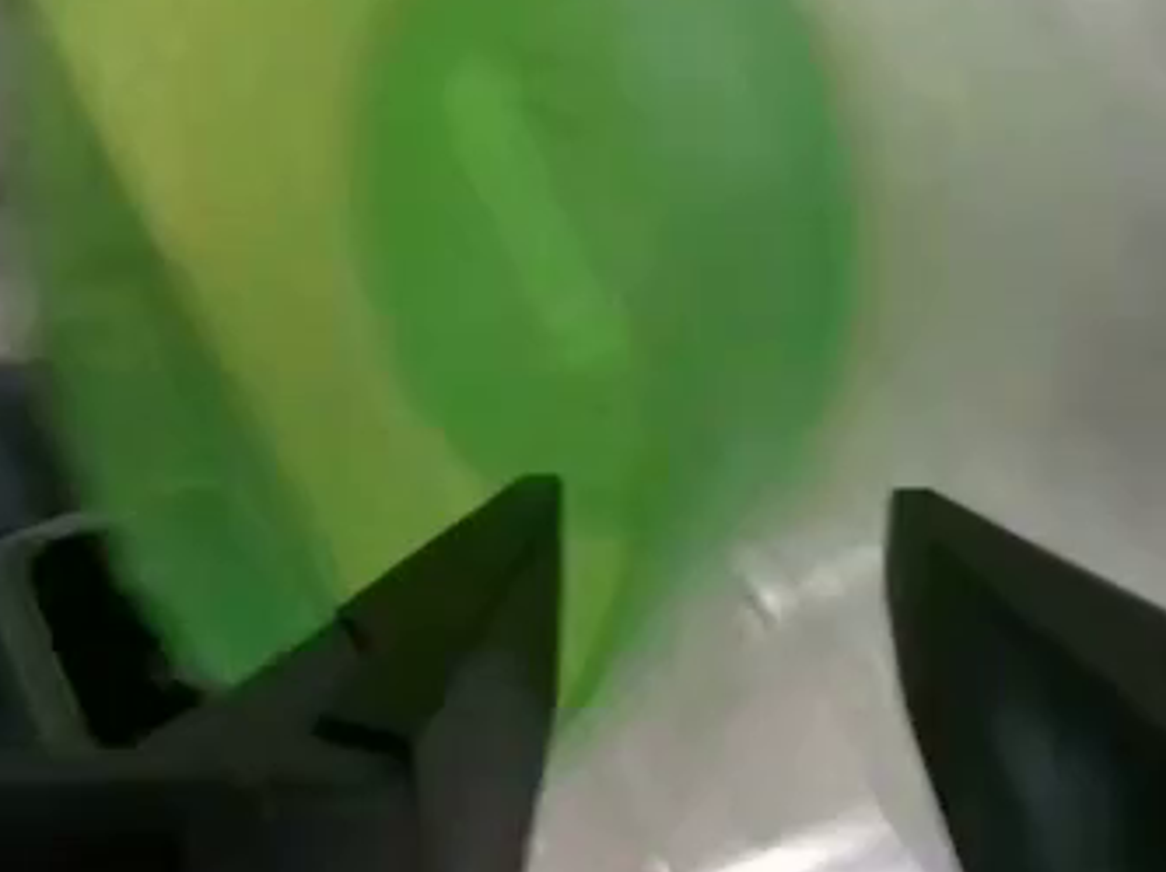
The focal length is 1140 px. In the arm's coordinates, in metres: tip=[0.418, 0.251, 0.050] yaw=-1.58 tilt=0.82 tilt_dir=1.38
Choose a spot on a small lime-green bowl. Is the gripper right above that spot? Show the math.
Small lime-green bowl: at (442, 194)
Where the gripper would land: (911, 452)
Offset right in the picture ≈ -0.079 m
Offset up in the picture ≈ 0.024 m
Picture right, in the arm's axes = (cos(yaw), sin(yaw)) = (cos(-1.58), sin(-1.58)) = (-0.009, -1.000)
Picture up, in the arm's axes = (-sin(yaw), cos(yaw)) = (1.000, -0.009)
Move = offset right × picture right + offset up × picture up = -0.079 × (-0.009, -1.000) + 0.024 × (1.000, -0.009) = (0.025, 0.079) m
Goal = tip + move = (0.418, 0.251) + (0.025, 0.079) = (0.443, 0.330) m
Length of the move = √(0.025² + 0.079²) = 0.083 m
Lined up (within 0.02 m)? 0.083 ≥ 0.02, so no
